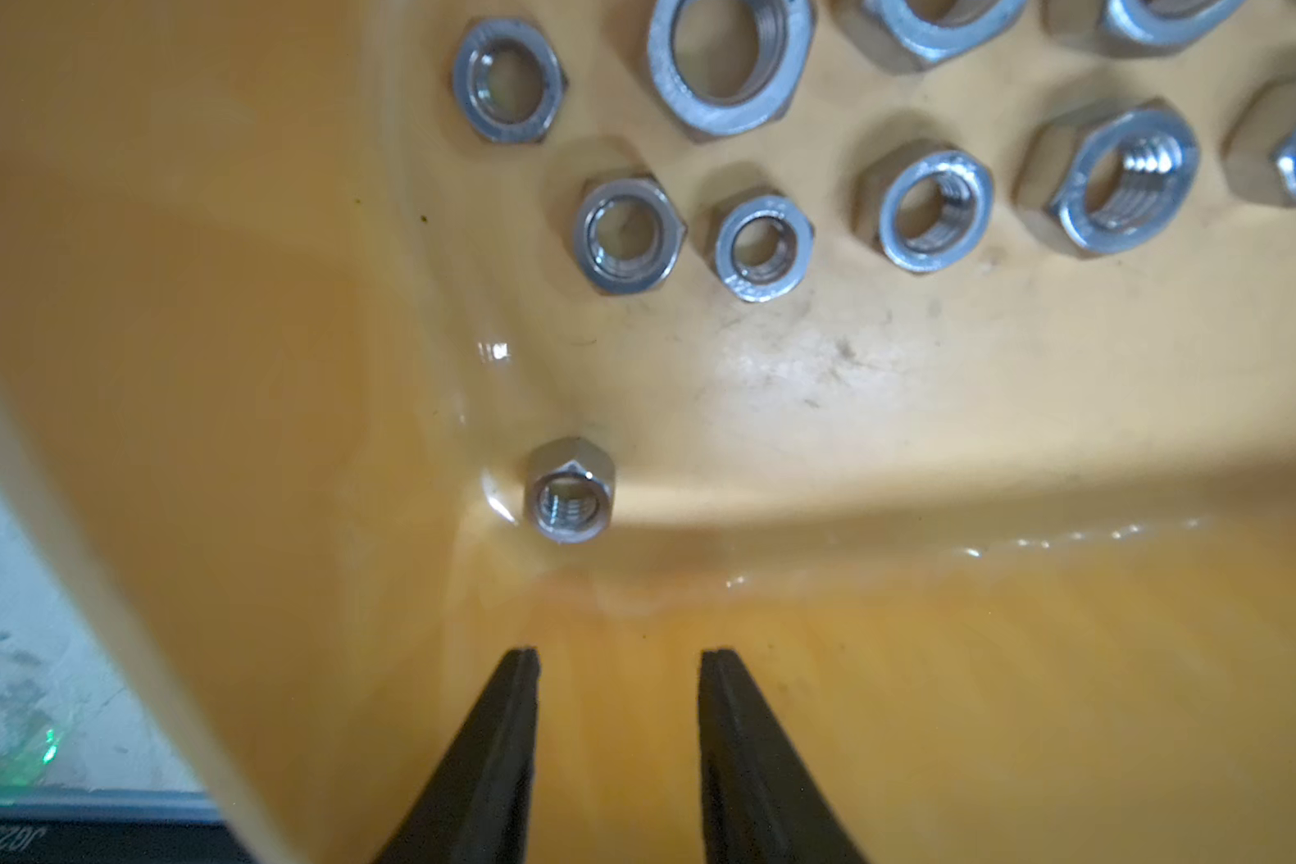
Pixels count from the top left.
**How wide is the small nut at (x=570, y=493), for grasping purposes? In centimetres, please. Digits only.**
2.0

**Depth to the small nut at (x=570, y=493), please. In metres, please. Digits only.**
0.130

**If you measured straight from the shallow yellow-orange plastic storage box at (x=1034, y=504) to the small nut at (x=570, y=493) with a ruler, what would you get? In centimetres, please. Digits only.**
11.8

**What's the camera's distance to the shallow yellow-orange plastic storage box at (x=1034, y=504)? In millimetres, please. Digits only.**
140

